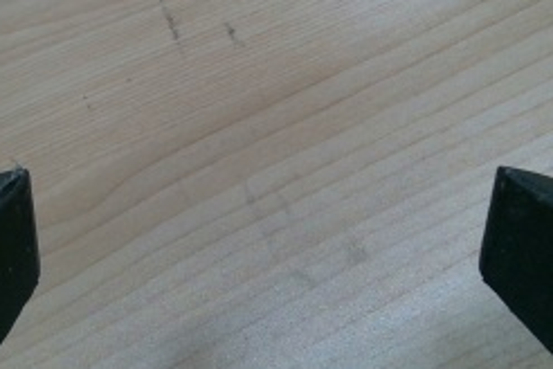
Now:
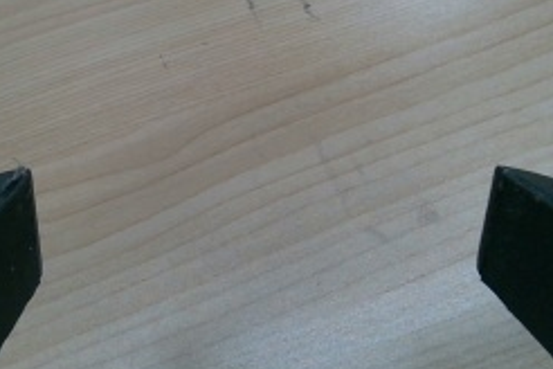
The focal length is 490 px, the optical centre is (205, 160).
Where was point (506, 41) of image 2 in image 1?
[433, 55]
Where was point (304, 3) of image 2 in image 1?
[229, 28]
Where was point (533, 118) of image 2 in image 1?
[462, 137]
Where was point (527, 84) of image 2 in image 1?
[454, 100]
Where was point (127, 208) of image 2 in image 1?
[51, 267]
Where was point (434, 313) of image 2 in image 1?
[366, 363]
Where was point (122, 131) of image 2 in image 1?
[46, 182]
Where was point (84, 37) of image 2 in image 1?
[8, 81]
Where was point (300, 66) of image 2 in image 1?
[225, 97]
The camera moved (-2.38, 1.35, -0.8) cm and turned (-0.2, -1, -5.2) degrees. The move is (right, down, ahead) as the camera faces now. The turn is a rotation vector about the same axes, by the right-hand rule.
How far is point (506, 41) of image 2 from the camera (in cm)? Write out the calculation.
Match in image 1: (433, 55)
Lens distortion: small
Without the rotation = (433, 55) rotated by (0.2, 1, 5.2) degrees = (452, 74)
Shift in x = 452 − 506 = -54 px
Pixels from centre = 452 − 205 = 247 px
Depth = (focal length × move right − pixels from centre × move ahead) ÷ shift = (490 × (-2.38) − 247 × (-0.8)) ÷ (-54) = (-1166.2 − (-197.6)) ÷ (-54) = -968.6 ÷ (-54) = 17.9 cm
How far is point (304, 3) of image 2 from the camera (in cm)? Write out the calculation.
Match in image 1: (229, 28)
Lens distortion: small
Without the rotation = (229, 28) rotated by (0.2, 1, 5.2) degrees = (250, 29)
Shift in x = 250 − 304 = -54 px
Pixels from centre = 250 − 205 = 45 px
Depth = (focal length × move right − pixels from centre × move ahead) ÷ shift = (490 × (-2.38) − 45 × (-0.8)) ÷ (-54) = (-1166.2 − (-36)) ÷ (-54) = -1130.2 ÷ (-54) = 20.9 cm
